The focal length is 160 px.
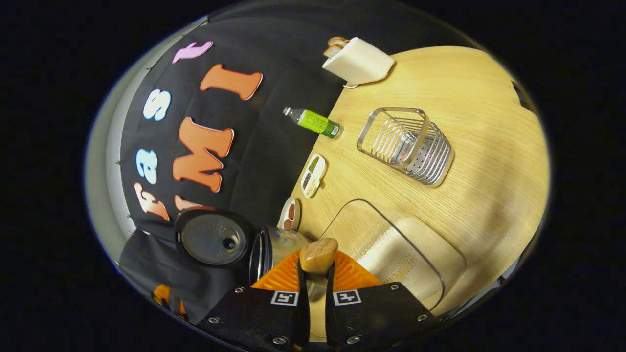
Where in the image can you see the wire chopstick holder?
[409,146]

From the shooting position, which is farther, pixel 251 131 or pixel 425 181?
pixel 251 131

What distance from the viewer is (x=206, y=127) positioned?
582mm

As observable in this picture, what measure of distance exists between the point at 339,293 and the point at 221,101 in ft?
2.697

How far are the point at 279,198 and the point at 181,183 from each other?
0.599 metres

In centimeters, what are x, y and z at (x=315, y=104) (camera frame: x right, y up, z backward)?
(0.4, 40.9, -67.8)

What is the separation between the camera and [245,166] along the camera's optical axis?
2.373 feet

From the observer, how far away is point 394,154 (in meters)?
0.232

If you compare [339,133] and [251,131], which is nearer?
[339,133]

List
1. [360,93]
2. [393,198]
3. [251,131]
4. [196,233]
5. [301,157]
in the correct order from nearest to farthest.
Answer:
[393,198] → [196,233] → [360,93] → [251,131] → [301,157]

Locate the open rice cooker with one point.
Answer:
(273, 247)

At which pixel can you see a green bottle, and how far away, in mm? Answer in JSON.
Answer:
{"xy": [316, 121], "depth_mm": 469}

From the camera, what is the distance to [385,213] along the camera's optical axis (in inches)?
9.57

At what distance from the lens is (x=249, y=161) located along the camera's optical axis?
0.720 m

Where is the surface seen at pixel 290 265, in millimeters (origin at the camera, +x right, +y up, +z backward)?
(-19, -77, -106)

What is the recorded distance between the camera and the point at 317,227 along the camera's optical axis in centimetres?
44.5

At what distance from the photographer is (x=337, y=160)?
1.606 feet

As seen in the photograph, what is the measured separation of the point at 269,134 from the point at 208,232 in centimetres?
54.2

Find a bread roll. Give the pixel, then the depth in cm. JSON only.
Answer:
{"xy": [317, 253], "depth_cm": 10.3}

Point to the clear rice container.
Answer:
(391, 244)

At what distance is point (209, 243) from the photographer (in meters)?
0.358

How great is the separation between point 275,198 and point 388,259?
28.93 inches

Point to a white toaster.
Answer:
(360, 61)
